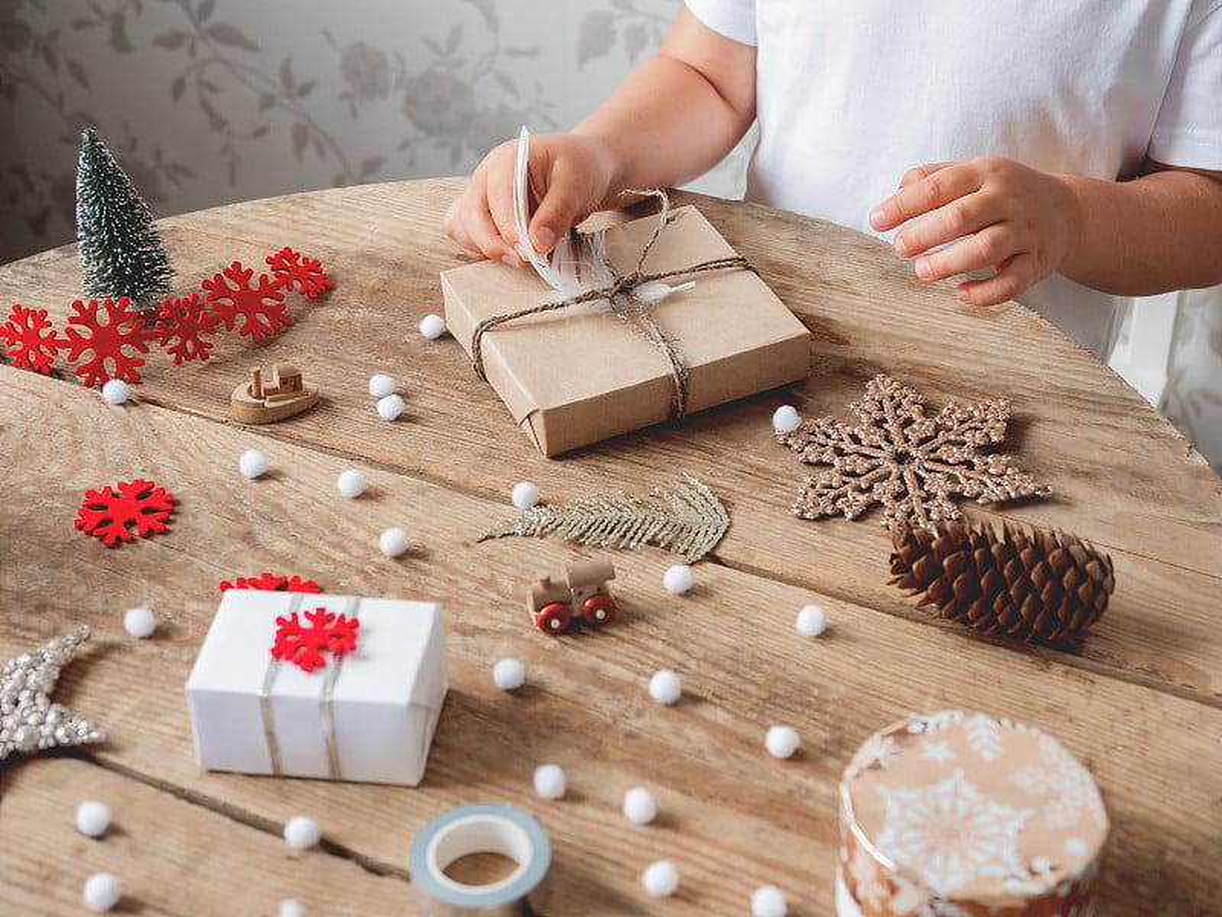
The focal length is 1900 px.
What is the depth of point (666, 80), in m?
1.18
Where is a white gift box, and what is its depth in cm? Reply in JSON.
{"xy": [321, 702], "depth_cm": 72.8}
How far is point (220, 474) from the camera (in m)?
0.88
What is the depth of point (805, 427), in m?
0.91
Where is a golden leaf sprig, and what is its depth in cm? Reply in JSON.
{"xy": [630, 520], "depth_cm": 85.8}
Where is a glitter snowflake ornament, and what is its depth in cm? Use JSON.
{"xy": [908, 459], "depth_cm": 89.3}
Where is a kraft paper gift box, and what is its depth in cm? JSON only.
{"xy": [619, 359], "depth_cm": 90.6}
